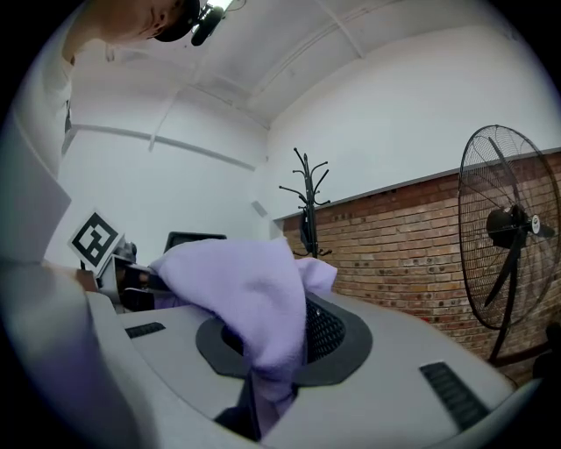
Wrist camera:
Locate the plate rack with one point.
I don't see the plate rack anywhere in the frame.
